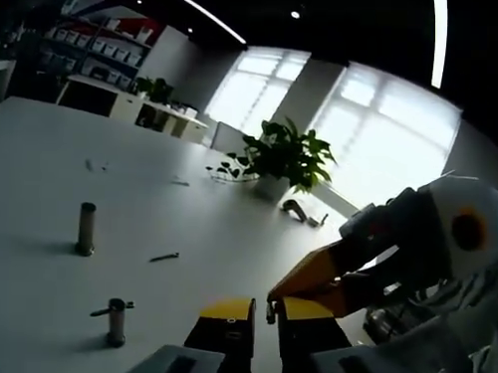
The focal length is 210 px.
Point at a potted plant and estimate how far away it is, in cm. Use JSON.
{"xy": [286, 160], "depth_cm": 84.0}
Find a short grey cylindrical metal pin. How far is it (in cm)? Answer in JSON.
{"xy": [85, 248], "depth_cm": 18.1}
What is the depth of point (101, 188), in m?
0.31
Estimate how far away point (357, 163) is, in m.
2.30
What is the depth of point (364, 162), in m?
2.25
